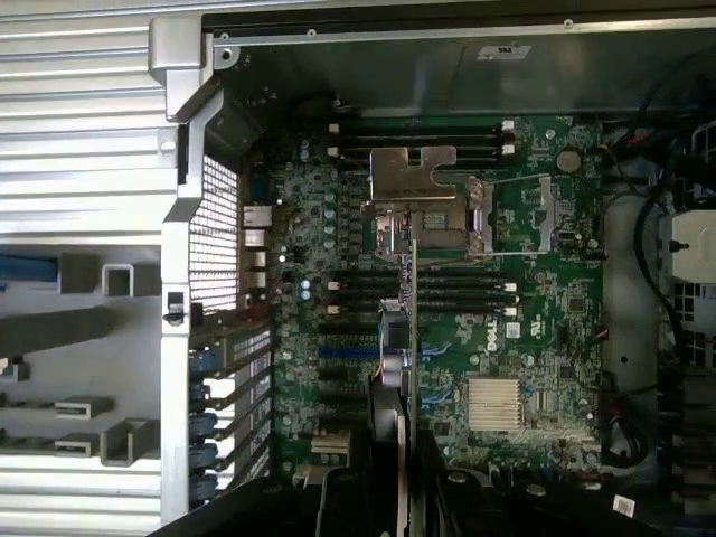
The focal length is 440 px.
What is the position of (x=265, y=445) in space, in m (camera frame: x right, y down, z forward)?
(-0.079, 0.149, 0.380)

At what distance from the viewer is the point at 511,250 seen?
37.9 centimetres

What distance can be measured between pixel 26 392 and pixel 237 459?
0.895 feet

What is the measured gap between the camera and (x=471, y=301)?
14.93 inches

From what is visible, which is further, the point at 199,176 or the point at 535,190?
the point at 535,190

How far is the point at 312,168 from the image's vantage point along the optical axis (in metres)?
0.39

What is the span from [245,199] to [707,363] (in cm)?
39.0

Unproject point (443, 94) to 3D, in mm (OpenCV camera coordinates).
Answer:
(67, -140, 341)

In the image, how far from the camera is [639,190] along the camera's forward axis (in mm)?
373

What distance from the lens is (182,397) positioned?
0.25 m

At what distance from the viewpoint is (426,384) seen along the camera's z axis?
385 millimetres

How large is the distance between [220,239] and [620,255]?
0.33 meters

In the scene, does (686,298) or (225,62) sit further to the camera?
(686,298)

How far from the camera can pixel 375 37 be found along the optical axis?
0.816 feet

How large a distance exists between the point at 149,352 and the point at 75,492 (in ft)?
0.53

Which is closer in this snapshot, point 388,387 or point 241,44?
point 388,387

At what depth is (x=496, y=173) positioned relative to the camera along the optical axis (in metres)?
0.38

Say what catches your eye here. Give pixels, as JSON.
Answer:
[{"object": "gpu", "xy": [411, 335]}]
